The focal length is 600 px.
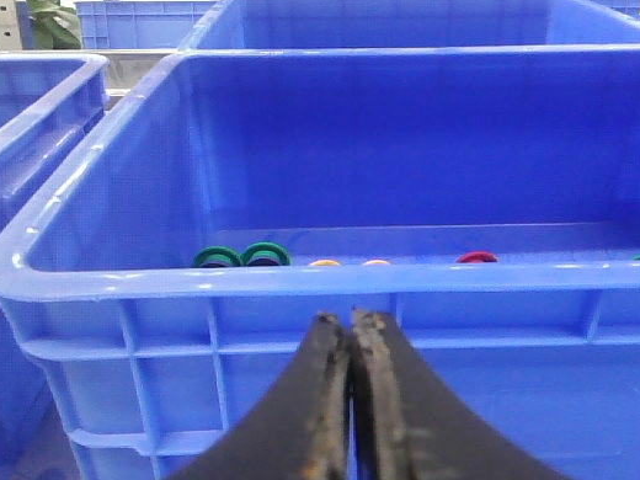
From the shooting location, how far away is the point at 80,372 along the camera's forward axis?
226mm

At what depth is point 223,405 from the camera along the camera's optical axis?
232 millimetres

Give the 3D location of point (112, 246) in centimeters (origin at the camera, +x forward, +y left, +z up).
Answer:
(30.9, 10.3, -0.3)

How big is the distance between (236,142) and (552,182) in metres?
0.274

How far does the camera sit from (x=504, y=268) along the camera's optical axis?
0.673ft

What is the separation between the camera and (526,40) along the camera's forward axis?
30.54 inches

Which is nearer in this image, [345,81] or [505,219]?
[345,81]

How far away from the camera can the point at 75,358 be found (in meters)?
0.218

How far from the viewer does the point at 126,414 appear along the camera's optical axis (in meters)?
0.237

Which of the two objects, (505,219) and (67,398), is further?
(505,219)

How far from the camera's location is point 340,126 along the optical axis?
49.4cm

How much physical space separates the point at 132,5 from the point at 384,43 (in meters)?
0.898

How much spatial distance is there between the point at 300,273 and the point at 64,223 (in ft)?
0.371

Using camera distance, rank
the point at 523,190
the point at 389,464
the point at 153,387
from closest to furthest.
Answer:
the point at 389,464
the point at 153,387
the point at 523,190

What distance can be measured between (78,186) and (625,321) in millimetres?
229

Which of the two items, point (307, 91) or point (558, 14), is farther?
point (558, 14)

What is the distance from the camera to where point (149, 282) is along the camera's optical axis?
20.4 cm

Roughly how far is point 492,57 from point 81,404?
38.0cm

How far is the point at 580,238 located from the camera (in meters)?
0.518

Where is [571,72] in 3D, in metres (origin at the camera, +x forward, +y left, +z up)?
(0.470, -0.200, 0.134)

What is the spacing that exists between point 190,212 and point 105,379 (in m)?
0.253

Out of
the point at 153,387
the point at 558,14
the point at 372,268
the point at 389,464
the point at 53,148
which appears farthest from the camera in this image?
the point at 558,14

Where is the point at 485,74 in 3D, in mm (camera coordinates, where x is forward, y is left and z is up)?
(471, -132, 132)
